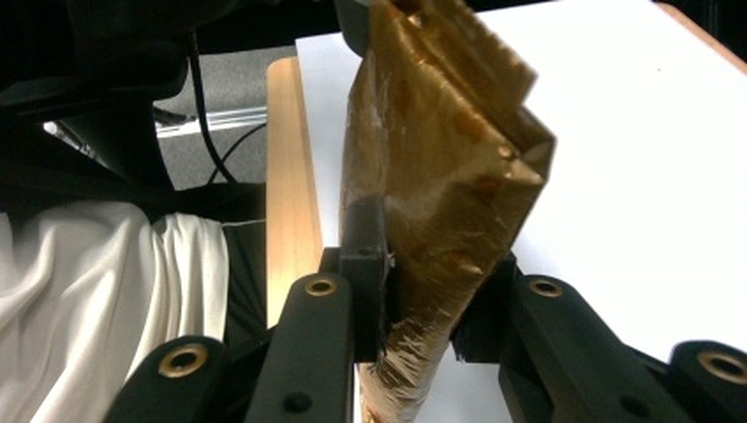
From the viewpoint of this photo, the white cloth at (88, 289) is 12.7 inches away.
